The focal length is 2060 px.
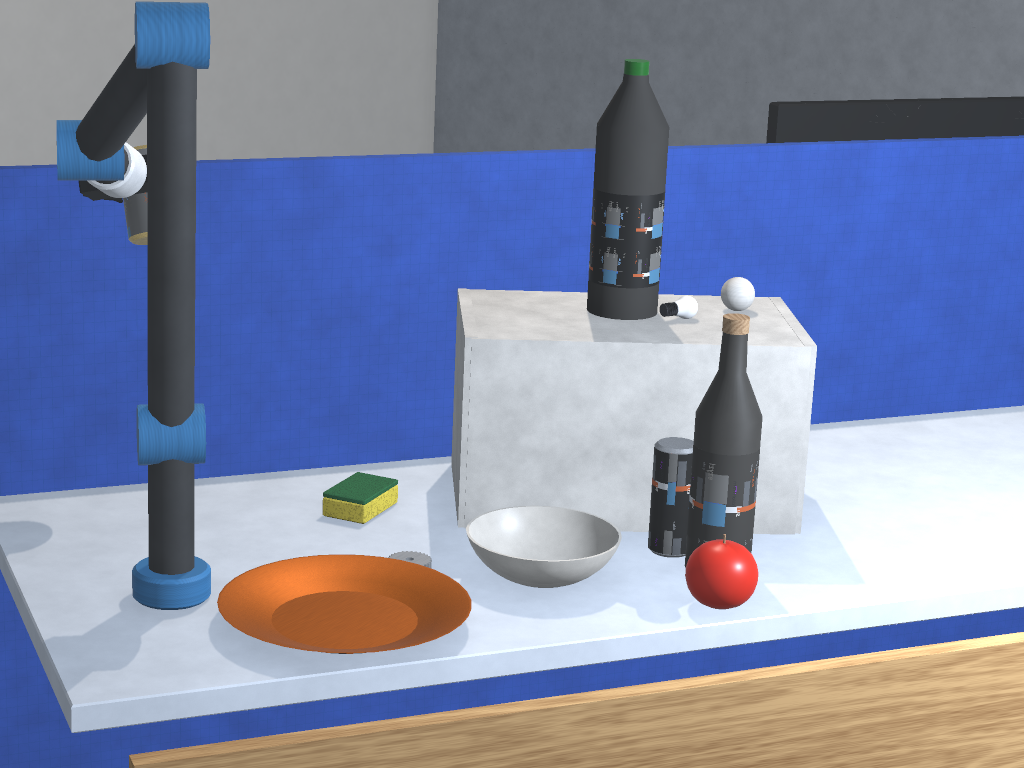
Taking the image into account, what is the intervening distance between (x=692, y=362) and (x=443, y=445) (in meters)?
0.523

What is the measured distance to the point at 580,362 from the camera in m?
2.426

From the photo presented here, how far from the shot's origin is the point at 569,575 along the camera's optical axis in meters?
2.268

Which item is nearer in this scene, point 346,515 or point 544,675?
point 346,515

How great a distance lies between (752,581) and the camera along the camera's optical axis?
2247mm

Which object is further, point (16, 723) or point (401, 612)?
point (16, 723)

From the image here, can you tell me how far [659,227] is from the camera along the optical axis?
251.2cm

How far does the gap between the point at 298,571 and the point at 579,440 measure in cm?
38.8

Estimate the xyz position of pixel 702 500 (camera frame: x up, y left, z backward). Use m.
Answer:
(-0.132, -0.216, -2.338)

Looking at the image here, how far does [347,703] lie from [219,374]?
53.0cm

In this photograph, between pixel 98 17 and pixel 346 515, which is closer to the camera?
pixel 346 515

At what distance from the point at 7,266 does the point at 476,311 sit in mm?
583

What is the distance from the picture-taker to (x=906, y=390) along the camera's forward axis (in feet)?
10.218

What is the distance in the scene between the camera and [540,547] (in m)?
2.397

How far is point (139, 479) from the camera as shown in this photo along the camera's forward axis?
8.822 feet

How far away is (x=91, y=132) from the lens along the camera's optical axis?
2.142 metres

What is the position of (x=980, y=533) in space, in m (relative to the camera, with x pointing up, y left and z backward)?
(-0.184, -0.577, -2.538)
